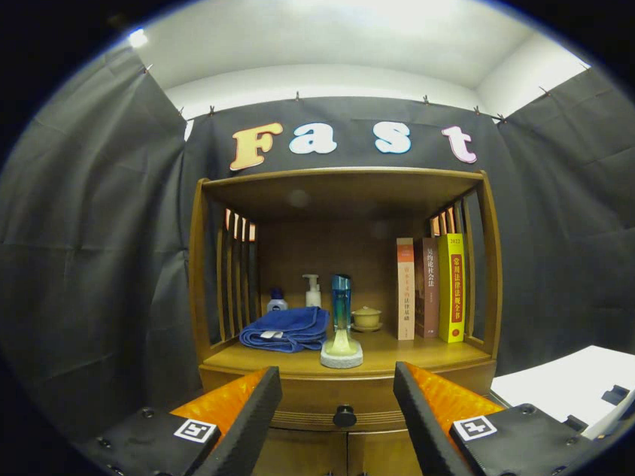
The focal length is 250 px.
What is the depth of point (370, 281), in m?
0.772
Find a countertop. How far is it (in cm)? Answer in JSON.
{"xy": [404, 354], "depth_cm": 47.2}
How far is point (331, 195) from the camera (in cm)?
54.9
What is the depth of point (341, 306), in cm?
71.2
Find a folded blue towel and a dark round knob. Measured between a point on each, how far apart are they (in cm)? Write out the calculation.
Folded blue towel: pixel (286, 328), depth ~ 54.2 cm
Dark round knob: pixel (344, 416), depth ~ 34.4 cm
Difference across the image ~ 18.1 cm
Depth difference = 54.2 - 34.4 = 19.8 cm
Distance = sqrt(difference across the image**2 + depth difference**2) = sqrt(18.1**2 + 19.8**2) = 26.8 cm
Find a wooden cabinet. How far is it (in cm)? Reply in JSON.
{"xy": [304, 364], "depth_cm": 43.5}
